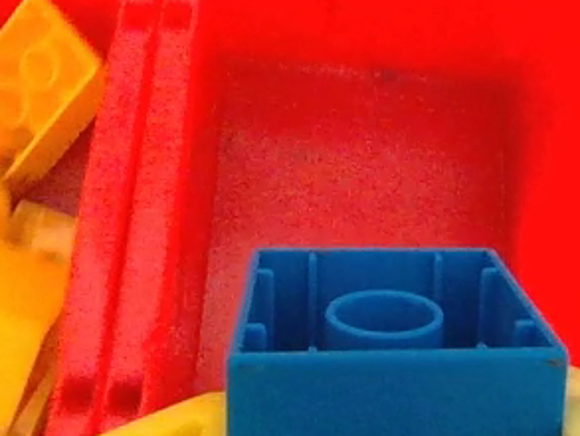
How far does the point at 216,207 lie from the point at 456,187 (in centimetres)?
8.1

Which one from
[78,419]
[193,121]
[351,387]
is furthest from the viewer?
[193,121]

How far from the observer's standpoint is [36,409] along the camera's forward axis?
0.735 feet

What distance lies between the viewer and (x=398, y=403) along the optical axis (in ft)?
0.238

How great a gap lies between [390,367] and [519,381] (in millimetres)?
12

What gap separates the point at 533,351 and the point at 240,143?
199mm

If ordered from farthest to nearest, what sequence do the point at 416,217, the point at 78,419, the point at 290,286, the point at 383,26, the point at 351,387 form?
the point at 416,217 > the point at 383,26 > the point at 78,419 > the point at 290,286 > the point at 351,387

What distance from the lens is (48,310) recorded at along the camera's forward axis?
0.205 meters

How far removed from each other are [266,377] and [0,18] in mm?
215

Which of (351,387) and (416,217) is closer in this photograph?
(351,387)

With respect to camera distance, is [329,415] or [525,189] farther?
[525,189]

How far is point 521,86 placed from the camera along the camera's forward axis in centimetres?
25.0

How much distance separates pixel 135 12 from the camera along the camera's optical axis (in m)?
0.192

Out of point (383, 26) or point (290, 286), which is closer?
point (290, 286)

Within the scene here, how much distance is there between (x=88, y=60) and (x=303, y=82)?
0.250ft

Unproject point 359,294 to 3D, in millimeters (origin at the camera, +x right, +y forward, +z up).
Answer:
(9, 95, -9)

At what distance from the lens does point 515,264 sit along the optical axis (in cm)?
24.5

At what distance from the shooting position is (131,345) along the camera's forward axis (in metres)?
0.173

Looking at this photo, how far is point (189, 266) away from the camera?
0.210m

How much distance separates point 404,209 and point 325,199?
0.088ft

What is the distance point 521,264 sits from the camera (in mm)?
238

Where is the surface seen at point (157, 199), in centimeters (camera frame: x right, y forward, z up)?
(-2.9, 18.1, 0.5)

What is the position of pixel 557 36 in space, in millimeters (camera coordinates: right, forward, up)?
(78, 216, 53)
